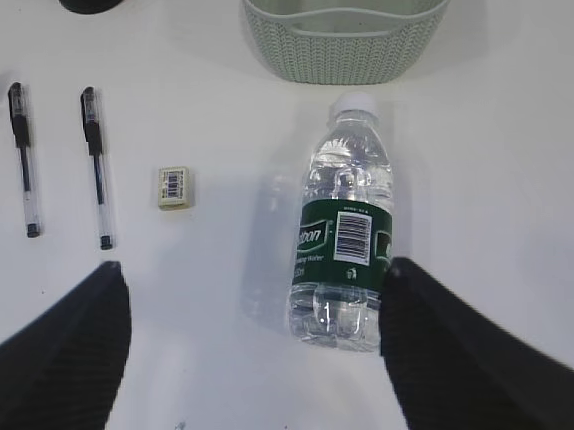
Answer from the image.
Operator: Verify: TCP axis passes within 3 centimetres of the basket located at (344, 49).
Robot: No
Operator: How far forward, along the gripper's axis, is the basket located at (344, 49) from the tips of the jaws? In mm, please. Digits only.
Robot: 258
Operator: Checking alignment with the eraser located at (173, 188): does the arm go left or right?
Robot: left
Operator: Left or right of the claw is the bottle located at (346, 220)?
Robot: right
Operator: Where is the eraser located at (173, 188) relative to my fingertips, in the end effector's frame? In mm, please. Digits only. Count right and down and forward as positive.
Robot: [-55, 93, 236]
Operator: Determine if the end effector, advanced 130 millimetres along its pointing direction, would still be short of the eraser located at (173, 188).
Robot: Yes
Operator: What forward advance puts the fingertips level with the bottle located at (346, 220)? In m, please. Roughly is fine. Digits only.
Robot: 0.16
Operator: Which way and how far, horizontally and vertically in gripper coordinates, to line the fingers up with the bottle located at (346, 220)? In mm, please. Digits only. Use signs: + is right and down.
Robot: [61, 78]
